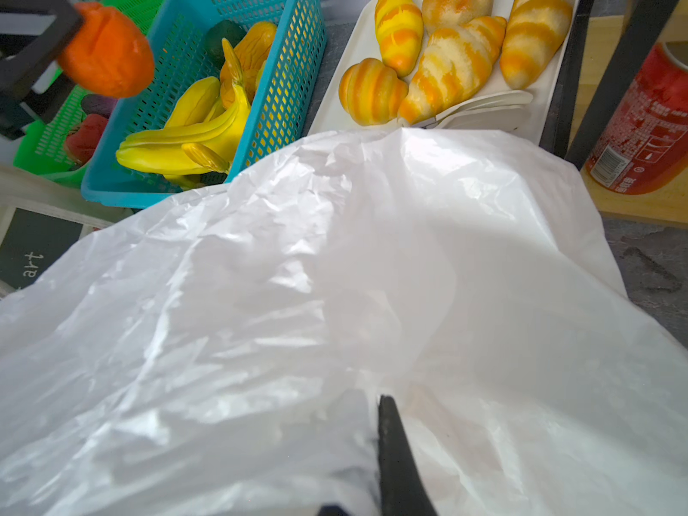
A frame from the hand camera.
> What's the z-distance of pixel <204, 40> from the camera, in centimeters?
48.0
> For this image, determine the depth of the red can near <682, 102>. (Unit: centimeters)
13.1
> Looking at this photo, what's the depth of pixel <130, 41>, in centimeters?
27.6
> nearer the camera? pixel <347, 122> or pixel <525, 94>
pixel <525, 94>
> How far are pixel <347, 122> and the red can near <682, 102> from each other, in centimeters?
30.7
